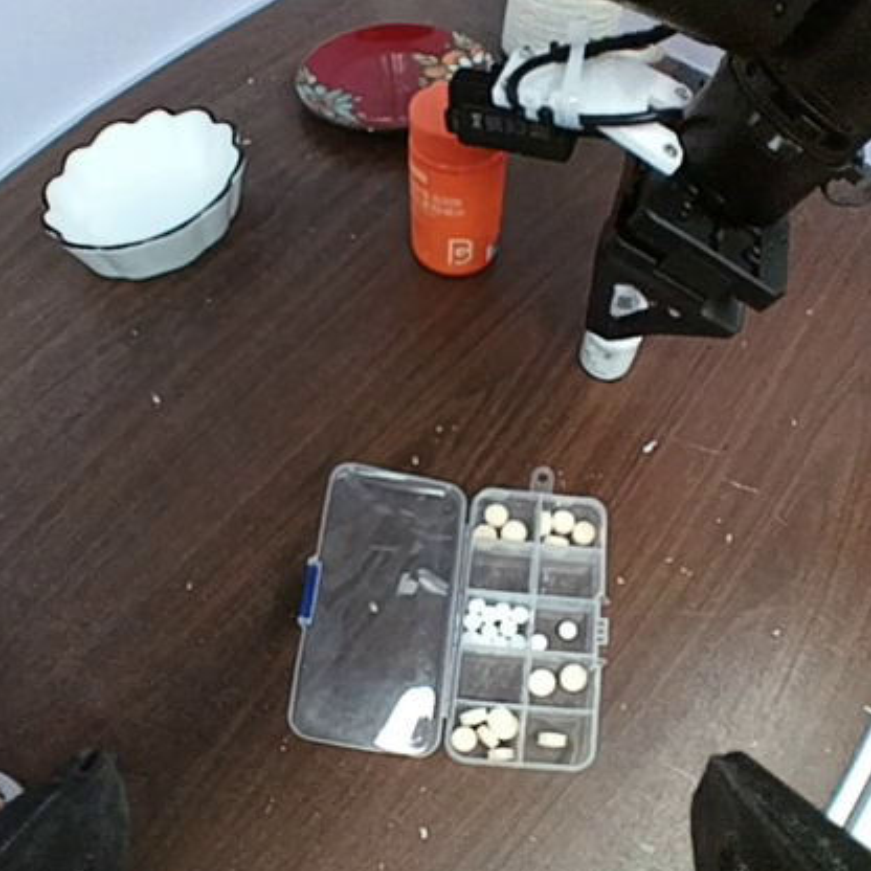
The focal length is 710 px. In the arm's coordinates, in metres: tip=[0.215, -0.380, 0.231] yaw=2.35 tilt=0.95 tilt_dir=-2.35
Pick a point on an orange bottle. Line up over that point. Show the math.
Orange bottle: pixel (457, 181)
Going straight down, the gripper lands at: (423, 810)
Offset right in the picture ≈ 0.020 m
Offset up in the picture ≈ 0.291 m
Picture right, in the arm's axes = (cos(yaw), sin(yaw)) = (cos(2.35), sin(2.35)) = (-0.703, 0.711)
Picture up, in the arm's axes = (-sin(yaw), cos(yaw)) = (-0.711, -0.703)
Move = offset right · picture right + offset up · picture up = 0.020 · (-0.703, 0.711) + 0.291 · (-0.711, -0.703) = (-0.221, -0.190) m
Target = tip + move = (0.215, -0.380) + (-0.221, -0.190) = (-0.006, -0.570) m
Distance to move = √((-0.221)² + (-0.190)²) = 0.291 m
Lined up before moving (within 0.02 m)? 0.291 ≥ 0.02, so no
